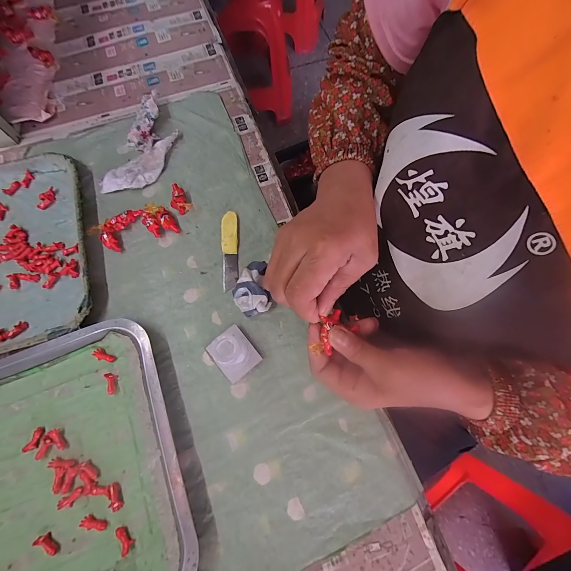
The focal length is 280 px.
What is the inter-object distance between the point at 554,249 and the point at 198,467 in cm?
34.4

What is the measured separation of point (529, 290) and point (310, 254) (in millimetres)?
154

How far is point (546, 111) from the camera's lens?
154mm

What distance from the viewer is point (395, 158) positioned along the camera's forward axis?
0.236 metres

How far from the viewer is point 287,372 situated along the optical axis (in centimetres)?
30.4

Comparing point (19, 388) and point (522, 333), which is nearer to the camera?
point (522, 333)

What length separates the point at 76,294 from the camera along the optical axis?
1.074 feet

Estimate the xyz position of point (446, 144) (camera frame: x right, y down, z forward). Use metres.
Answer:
(0.116, -0.101, 0.202)

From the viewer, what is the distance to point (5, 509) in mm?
262

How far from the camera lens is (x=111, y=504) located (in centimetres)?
25.8

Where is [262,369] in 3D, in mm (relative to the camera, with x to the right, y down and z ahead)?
(-25, 92, 306)

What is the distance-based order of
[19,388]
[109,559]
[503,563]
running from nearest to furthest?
[109,559] < [19,388] < [503,563]

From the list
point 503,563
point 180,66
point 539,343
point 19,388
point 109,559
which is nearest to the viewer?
point 539,343

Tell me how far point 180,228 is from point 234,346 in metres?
0.184

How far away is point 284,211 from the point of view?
373 millimetres

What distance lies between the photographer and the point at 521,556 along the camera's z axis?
81.7 cm

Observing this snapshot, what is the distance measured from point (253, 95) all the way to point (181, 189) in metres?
1.047

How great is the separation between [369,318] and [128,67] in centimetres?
55.0

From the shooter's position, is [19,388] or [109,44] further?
[109,44]

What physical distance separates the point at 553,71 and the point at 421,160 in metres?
0.080

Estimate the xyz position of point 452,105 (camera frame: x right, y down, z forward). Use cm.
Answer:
(11.3, -12.2, 19.0)

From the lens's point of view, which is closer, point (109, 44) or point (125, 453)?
point (125, 453)

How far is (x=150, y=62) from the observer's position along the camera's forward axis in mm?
463
